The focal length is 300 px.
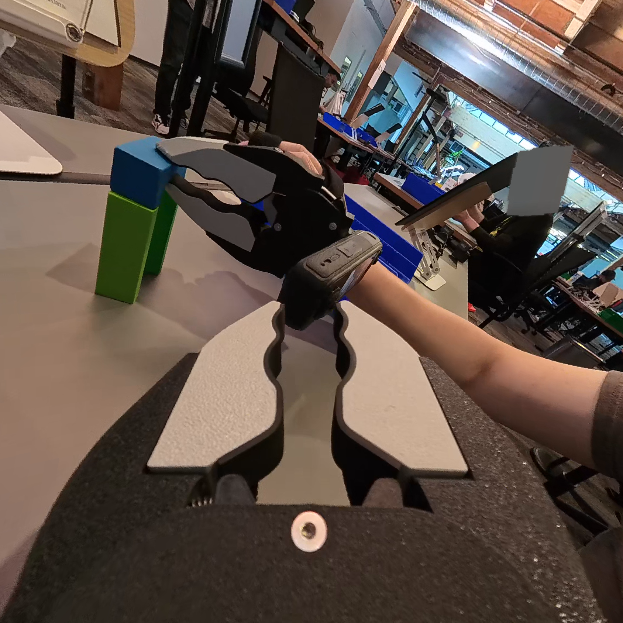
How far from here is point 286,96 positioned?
1283 mm

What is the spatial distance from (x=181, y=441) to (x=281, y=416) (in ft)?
0.08

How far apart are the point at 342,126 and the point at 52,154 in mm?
4673

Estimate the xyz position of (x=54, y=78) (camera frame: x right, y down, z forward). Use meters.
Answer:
(-2.000, -1.805, 2.403)

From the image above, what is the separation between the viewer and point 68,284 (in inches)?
9.62

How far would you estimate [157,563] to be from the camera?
0.04m

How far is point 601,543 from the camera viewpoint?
0.933 feet

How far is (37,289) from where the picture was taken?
0.23m

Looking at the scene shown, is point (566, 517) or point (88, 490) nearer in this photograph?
point (88, 490)

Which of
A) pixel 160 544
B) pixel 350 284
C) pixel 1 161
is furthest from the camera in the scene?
pixel 1 161

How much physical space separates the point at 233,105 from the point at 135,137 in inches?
111.67

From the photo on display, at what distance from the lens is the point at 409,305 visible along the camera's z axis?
1.069ft

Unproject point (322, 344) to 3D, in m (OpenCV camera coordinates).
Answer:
(0.013, 0.042, 0.360)

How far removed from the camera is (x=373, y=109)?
4164 mm

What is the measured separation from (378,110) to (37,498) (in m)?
5.07

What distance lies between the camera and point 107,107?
2489 millimetres

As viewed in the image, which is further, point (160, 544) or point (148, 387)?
point (148, 387)
